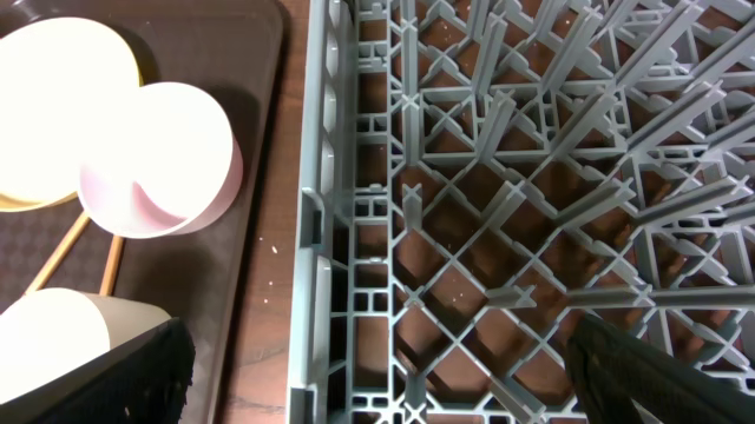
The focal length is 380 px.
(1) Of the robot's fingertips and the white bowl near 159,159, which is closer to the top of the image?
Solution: The white bowl near 159,159.
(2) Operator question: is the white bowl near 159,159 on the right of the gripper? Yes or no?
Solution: No.
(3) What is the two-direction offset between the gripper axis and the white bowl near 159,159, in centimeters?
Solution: 17.8 centimetres left, 2.1 centimetres down.
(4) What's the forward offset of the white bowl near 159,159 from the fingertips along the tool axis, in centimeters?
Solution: 22.9 centimetres.
